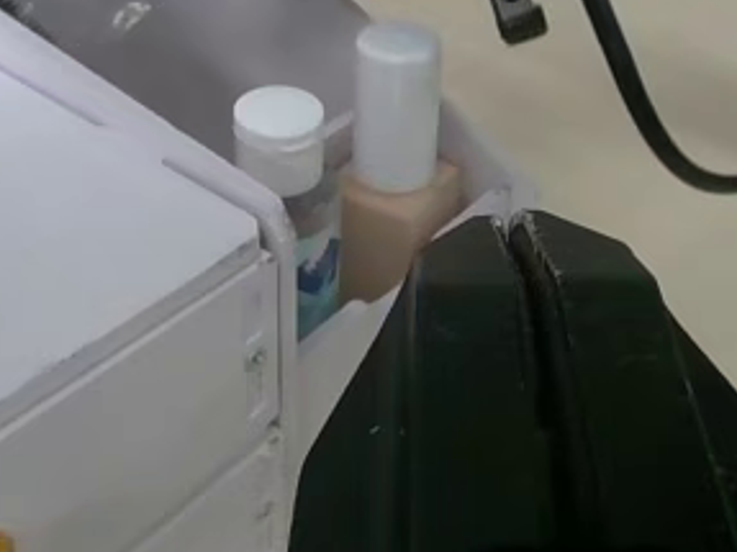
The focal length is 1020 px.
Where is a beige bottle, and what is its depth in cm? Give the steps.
Location: (401, 193)
Opposite edges: (353, 161), (445, 161)
Size in the image = 445 - 353 = 92 px
True size ≈ 2.8 cm
Distance = focal length · true size / size in the image = 1020 · 2.8 / 92 = 31.0 cm
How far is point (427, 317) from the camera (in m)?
0.073
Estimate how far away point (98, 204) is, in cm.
21.5
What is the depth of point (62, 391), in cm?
17.6
